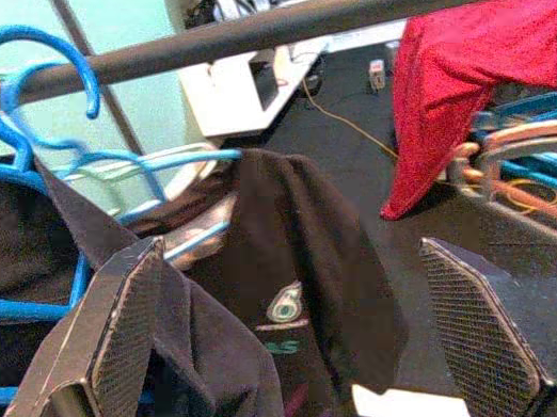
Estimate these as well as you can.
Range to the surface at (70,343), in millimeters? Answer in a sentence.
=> The estimated depth of the surface at (70,343) from the camera is 73 millimeters.
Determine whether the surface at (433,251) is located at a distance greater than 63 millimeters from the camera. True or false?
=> True
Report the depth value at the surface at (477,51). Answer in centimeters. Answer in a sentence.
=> The surface at (477,51) lies at roughly 102.8 centimeters from the camera.
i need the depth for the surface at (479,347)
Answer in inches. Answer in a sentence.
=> From the lens, the surface at (479,347) is about 3.4 inches away.
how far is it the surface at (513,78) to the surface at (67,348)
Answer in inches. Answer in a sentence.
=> Measured in 3D, the distance from the surface at (513,78) to the surface at (67,348) is 42.9 inches.
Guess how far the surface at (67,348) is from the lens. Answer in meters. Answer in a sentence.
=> The z-distance from the camera to the surface at (67,348) is 0.072 meters.
